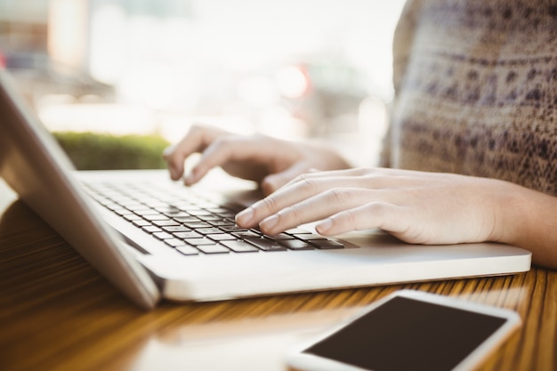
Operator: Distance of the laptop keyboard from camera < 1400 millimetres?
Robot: Yes.
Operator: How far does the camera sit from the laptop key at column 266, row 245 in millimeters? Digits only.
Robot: 591
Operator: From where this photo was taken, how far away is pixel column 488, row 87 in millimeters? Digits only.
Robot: 877
